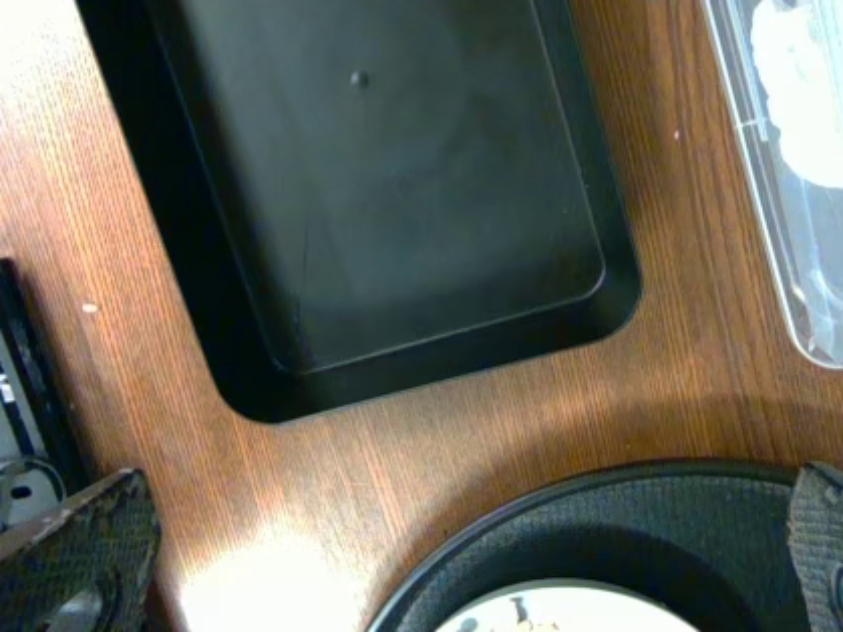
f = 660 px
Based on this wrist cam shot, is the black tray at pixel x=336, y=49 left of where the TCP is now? Yep
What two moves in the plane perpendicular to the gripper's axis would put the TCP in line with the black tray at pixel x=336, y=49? Left by 64 mm, up by 32 mm
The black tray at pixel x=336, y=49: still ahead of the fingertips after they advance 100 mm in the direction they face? Yep
